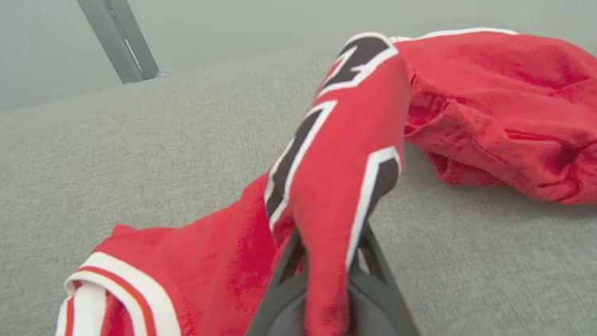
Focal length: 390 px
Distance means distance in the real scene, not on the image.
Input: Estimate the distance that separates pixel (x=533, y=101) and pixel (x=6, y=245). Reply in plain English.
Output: Around 33.2 cm, point to point.
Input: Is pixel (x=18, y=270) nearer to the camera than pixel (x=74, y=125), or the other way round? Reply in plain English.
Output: Pretty sure it's pixel (x=18, y=270).
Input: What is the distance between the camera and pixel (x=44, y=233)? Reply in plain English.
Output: That's 25.5 cm.
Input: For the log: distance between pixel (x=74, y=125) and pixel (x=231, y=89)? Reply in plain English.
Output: Estimated: 14.7 cm.
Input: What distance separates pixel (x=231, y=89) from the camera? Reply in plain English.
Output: Estimated at 37.1 cm.
